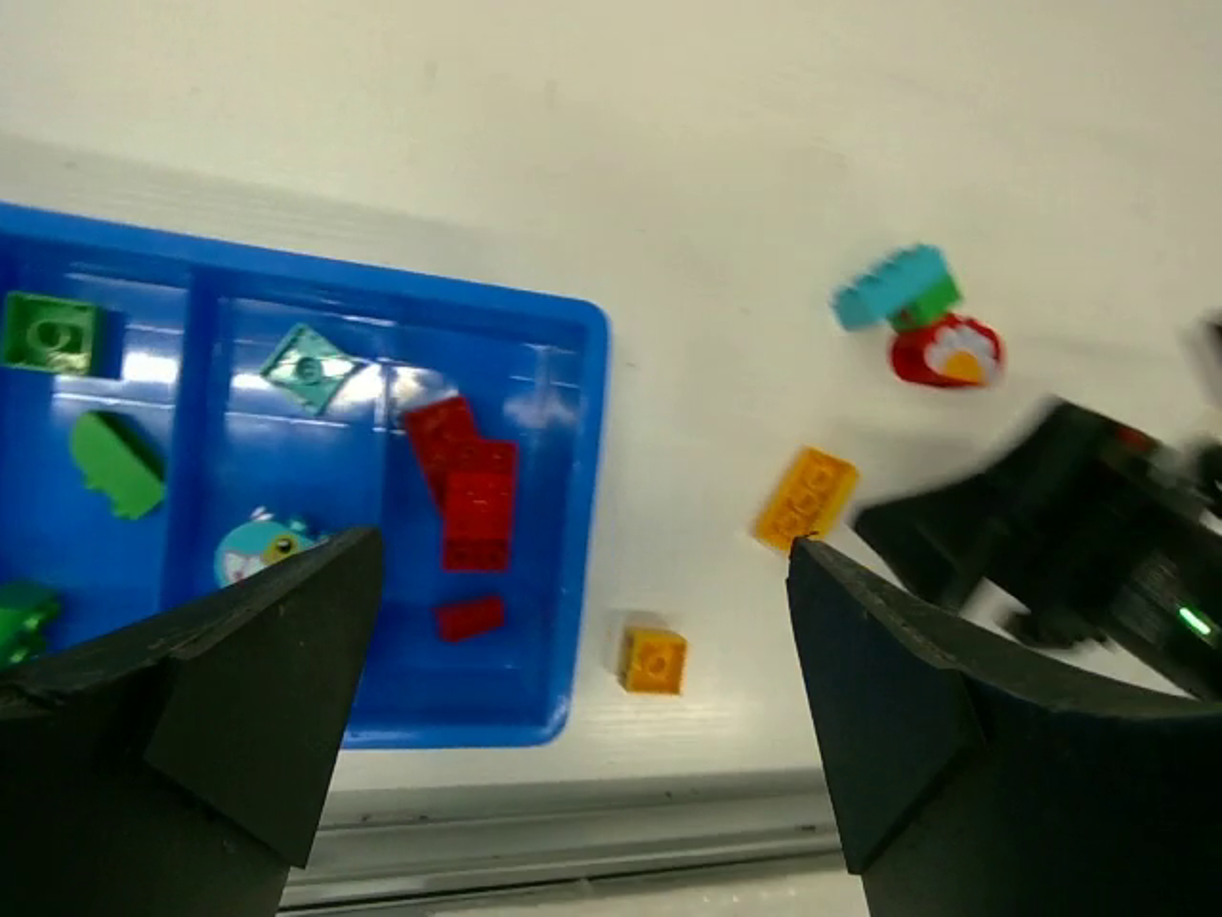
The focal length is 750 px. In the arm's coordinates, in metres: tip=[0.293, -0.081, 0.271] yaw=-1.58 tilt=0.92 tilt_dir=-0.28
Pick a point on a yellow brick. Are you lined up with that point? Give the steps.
Yellow brick: pixel (808, 501)
Spot straight below the gripper: (450, 495)
Gap right in the picture ≈ 0.209 m
Gap up in the picture ≈ -0.006 m
Picture right, in the arm's axes = (cos(yaw), sin(yaw)) = (cos(-1.58), sin(-1.58)) = (-0.009, -1.000)
Picture up, in the arm's axes = (-sin(yaw), cos(yaw)) = (1.000, -0.009)
Move = gap right × picture right + gap up × picture up = 0.209 × (-0.009, -1.000) + (-0.006) × (1.000, -0.009) = (-0.008, -0.209) m
Target = tip + move = (0.293, -0.081) + (-0.008, -0.209) = (0.285, -0.290) m
Distance to move = √((-0.008)² + (-0.209)²) = 0.209 m
Lined up (within 0.02 m)? 0.209 ≥ 0.02, so no
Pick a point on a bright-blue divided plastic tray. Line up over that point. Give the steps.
Bright-blue divided plastic tray: pixel (201, 310)
Spot straight below the gripper: (450, 495)
Gap right in the picture ≈ -0.107 m
Gap up in the picture ≈ 0.081 m
Picture right, in the arm's axes = (cos(yaw), sin(yaw)) = (cos(-1.58), sin(-1.58)) = (-0.009, -1.000)
Picture up, in the arm's axes = (-sin(yaw), cos(yaw)) = (1.000, -0.009)
Move = gap right × picture right + gap up × picture up = -0.107 × (-0.009, -1.000) + 0.081 × (1.000, -0.009) = (0.082, 0.106) m
Target = tip + move = (0.293, -0.081) + (0.082, 0.106) = (0.375, 0.025) m
Distance to move = √(0.082² + 0.106²) = 0.134 m
Lined up to begin with (within 0.02 m)? 0.134 ≥ 0.02, so no
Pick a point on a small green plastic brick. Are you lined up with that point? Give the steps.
Small green plastic brick: pixel (52, 335)
Spot straight below the gripper: (450, 495)
Gap right in the picture ≈ -0.169 m
Gap up in the picture ≈ 0.069 m
Picture right, in the arm's axes = (cos(yaw), sin(yaw)) = (cos(-1.58), sin(-1.58)) = (-0.009, -1.000)
Picture up, in the arm's axes = (-sin(yaw), cos(yaw)) = (1.000, -0.009)
Move = gap right × picture right + gap up × picture up = -0.169 × (-0.009, -1.000) + 0.069 × (1.000, -0.009) = (0.071, 0.168) m
Target = tip + move = (0.293, -0.081) + (0.071, 0.168) = (0.364, 0.087) m
Distance to move = √(0.071² + 0.168²) = 0.182 m
Lined up (within 0.02 m)? 0.182 ≥ 0.02, so no
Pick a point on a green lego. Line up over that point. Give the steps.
Green lego: pixel (927, 310)
Spot straight below the gripper: (450, 495)
Gap right in the picture ≈ 0.281 m
Gap up in the picture ≈ 0.109 m
Picture right, in the arm's axes = (cos(yaw), sin(yaw)) = (cos(-1.58), sin(-1.58)) = (-0.009, -1.000)
Picture up, in the arm's axes = (-sin(yaw), cos(yaw)) = (1.000, -0.009)
Move = gap right × picture right + gap up × picture up = 0.281 × (-0.009, -1.000) + 0.109 × (1.000, -0.009) = (0.106, -0.282) m
Target = tip + move = (0.293, -0.081) + (0.106, -0.282) = (0.399, -0.363) m
Distance to move = √(0.106² + (-0.282)²) = 0.301 m
Lined up to begin with (within 0.02 m)? 0.301 ≥ 0.02, so no
